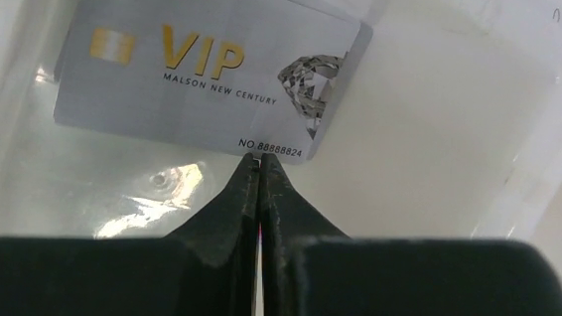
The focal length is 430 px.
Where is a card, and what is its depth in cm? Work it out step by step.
Position in the image: (204, 62)
Endpoints: (72, 26), (330, 112)
Apparent size = sqrt((330 - 72)**2 + (112 - 26)**2) = 272 px
Real size ~ 9.0 cm
Depth = focal length * real size / apparent size = 430 * 9.0 / 272 = 14.2 cm
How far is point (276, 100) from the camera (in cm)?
14.8
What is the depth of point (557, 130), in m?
0.221
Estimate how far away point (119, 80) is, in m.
0.129
